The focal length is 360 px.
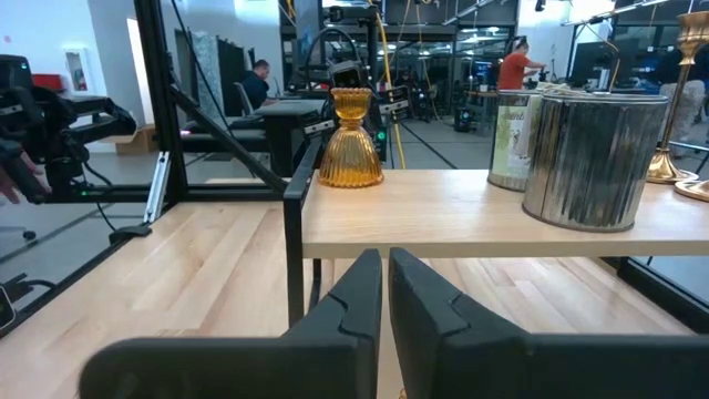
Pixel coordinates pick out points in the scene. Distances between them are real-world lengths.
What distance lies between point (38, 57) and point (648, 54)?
18.852ft

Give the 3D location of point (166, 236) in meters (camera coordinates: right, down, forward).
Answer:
(-0.311, 0.059, 0.601)

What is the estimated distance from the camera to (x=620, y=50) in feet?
11.49

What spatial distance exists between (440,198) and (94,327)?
0.39 m

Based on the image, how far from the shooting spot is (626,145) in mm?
235

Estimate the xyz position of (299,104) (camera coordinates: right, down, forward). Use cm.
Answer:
(-18.2, -33.6, 124.9)

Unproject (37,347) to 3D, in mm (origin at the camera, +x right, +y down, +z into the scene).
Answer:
(-312, 145, 353)

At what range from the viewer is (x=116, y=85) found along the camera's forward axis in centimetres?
372.5

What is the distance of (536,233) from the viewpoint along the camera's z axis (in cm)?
25.2

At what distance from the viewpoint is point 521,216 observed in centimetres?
28.2

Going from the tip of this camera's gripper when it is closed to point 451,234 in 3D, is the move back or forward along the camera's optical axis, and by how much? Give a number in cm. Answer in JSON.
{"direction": "forward", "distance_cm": 14.2}

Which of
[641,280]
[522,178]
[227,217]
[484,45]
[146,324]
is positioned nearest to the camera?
[522,178]

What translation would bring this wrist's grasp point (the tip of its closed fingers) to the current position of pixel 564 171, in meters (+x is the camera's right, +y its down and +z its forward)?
(0.141, -0.040, 0.145)

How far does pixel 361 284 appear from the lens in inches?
3.10

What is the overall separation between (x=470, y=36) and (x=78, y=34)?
13.077 feet

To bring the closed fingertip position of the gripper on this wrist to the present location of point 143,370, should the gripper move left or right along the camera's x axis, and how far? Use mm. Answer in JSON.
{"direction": "left", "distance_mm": 31}

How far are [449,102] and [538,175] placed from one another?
14.054 feet

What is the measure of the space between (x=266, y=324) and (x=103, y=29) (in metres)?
4.32

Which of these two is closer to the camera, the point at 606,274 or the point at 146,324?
the point at 146,324

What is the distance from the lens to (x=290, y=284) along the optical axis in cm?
24.5

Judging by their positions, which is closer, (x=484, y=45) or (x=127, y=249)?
(x=127, y=249)

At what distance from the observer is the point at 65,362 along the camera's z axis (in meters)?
0.33

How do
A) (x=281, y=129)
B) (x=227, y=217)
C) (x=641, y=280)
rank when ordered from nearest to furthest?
(x=641, y=280)
(x=227, y=217)
(x=281, y=129)

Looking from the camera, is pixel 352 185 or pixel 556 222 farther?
pixel 352 185

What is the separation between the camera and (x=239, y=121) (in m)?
1.28

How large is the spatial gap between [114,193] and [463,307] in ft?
2.77

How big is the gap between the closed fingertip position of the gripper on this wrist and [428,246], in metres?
0.14
